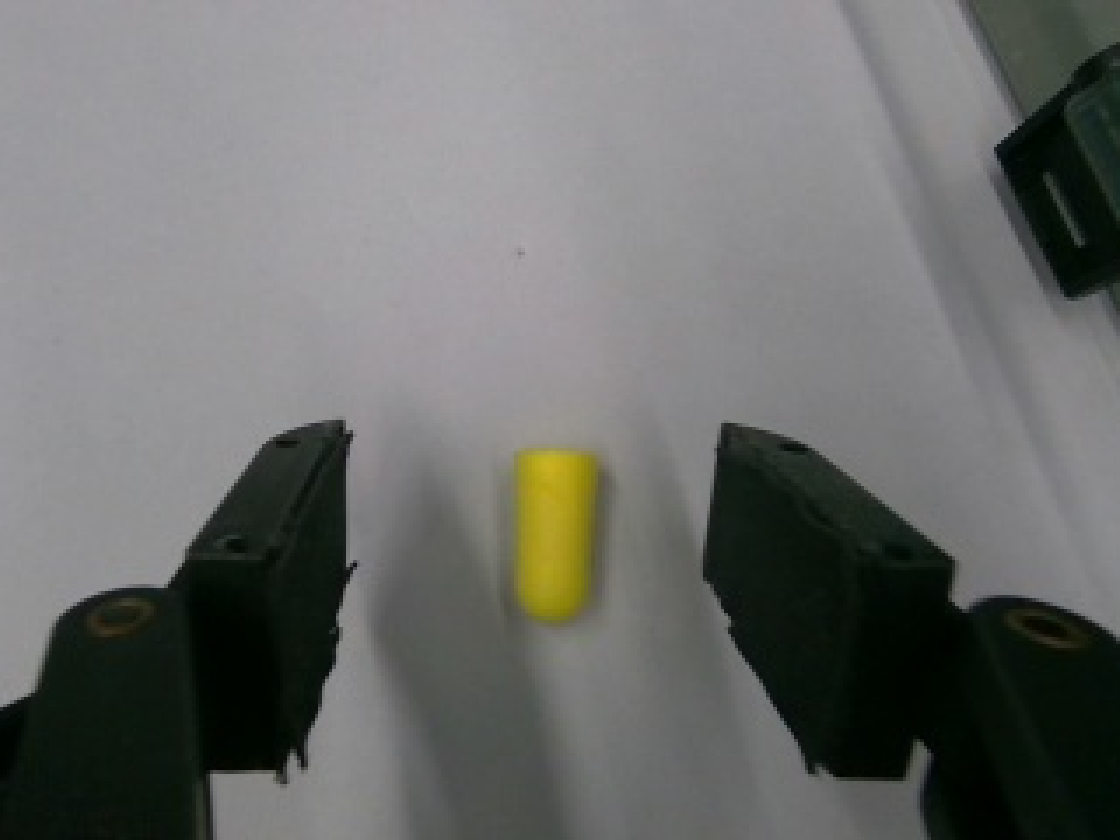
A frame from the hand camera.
- Estimate the small yellow foam plug seen at (554, 533)'s real width, not how big it looks in the image. A rough figure will do.
- approximately 1 centimetre
- Camera-to-small yellow foam plug seen at (554, 533) range? A rough figure will do.
- approximately 11 centimetres
